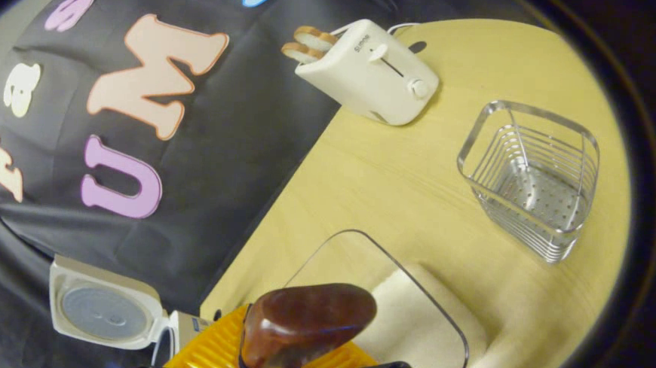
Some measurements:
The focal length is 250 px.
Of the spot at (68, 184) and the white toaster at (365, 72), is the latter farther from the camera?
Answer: No
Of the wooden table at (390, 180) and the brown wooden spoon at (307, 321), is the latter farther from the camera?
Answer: No
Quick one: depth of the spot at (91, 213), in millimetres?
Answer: 477 millimetres
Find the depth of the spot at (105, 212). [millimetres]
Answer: 503 millimetres
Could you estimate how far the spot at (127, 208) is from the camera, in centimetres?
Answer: 53.7 centimetres
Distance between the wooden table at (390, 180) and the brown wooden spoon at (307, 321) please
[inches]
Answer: 12.6 inches
